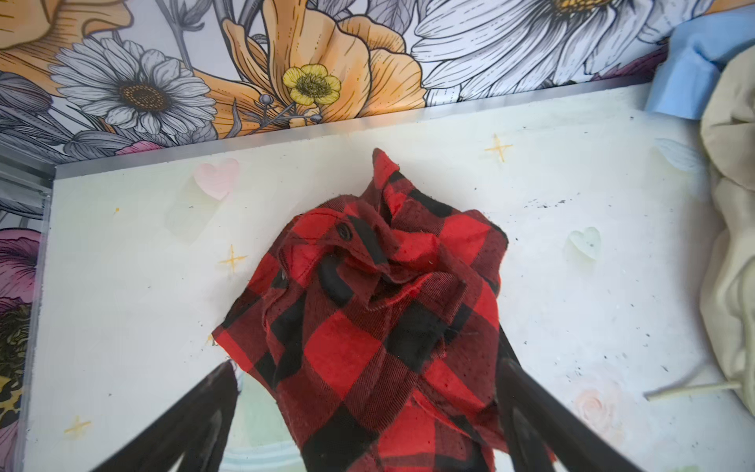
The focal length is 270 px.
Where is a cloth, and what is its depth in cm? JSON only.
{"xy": [360, 325], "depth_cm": 17.3}
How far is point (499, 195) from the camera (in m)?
0.305
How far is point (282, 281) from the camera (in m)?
0.205
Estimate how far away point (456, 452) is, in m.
0.179
